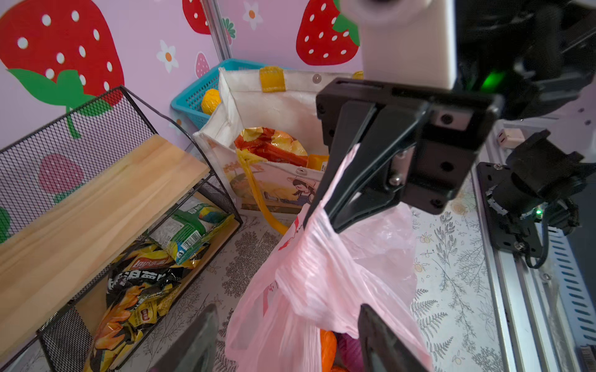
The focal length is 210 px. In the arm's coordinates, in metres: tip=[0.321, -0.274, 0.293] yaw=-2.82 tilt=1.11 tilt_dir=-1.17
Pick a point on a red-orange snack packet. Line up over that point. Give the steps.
Red-orange snack packet: at (270, 143)
Where the gripper would land: (290, 319)
Error right in the image: about -0.046 m
Error up in the image: about 0.254 m
Image right, in the arm's axes = (cos(yaw), sin(yaw)) = (cos(-2.82), sin(-2.82)) = (-0.949, -0.316)
Image up, in the arm's axes = (-sin(yaw), cos(yaw)) = (0.316, -0.949)
Move = error right * image right + error up * image up = -0.046 * (-0.949, -0.316) + 0.254 * (0.316, -0.949) = (0.124, -0.227) m
Goal = tip + move = (0.321, -0.274) + (0.124, -0.227) = (0.445, -0.501) m
Length of the move = sqrt(0.124^2 + (-0.227)^2) = 0.259 m
Lined up to begin with (within 0.02 m)? 0.259 >= 0.02, so no
